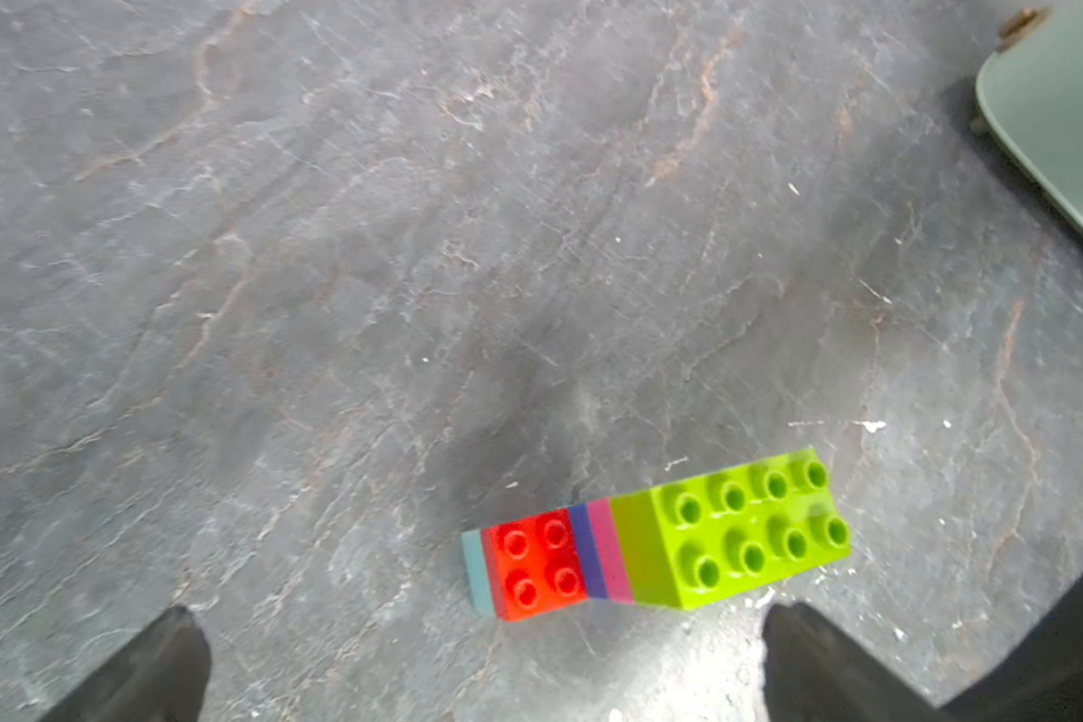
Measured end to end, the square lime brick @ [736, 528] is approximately 0.07 meters.
